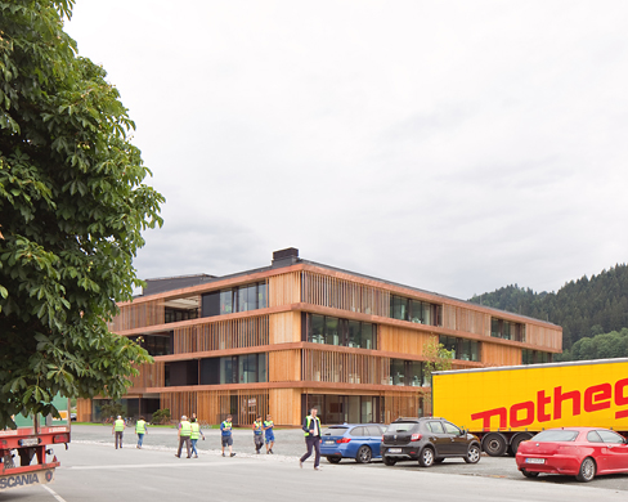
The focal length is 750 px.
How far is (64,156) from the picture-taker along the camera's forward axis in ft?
29.5

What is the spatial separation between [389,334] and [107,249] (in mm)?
52273

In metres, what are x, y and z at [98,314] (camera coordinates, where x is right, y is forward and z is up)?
(-2.80, 9.60, -0.83)

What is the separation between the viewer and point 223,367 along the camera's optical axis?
57894mm

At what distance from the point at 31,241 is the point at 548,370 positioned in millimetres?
21611

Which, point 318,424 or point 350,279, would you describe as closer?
point 318,424

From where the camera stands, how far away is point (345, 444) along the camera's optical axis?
2524 cm

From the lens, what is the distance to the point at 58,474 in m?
18.9

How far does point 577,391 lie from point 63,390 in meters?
21.2

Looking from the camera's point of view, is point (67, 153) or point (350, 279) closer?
point (67, 153)

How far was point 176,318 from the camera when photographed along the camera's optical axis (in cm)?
6963

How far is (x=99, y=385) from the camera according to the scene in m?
9.14

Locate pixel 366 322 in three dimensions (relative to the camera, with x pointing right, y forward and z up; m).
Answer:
(4.03, 58.36, -5.54)

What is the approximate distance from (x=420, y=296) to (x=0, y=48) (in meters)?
58.2

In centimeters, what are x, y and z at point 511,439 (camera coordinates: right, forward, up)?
(707, 2723, -676)

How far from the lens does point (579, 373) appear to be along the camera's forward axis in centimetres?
2568

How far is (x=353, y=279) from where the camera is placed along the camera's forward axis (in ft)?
185

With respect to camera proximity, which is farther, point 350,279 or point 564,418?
point 350,279

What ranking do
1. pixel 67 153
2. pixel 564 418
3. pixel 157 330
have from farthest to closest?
pixel 157 330, pixel 564 418, pixel 67 153

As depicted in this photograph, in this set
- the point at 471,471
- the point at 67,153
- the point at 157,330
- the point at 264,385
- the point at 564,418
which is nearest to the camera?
the point at 67,153

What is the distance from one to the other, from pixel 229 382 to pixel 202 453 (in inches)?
1033

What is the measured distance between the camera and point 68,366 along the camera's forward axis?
8648 millimetres

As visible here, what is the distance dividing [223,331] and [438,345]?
17371 millimetres
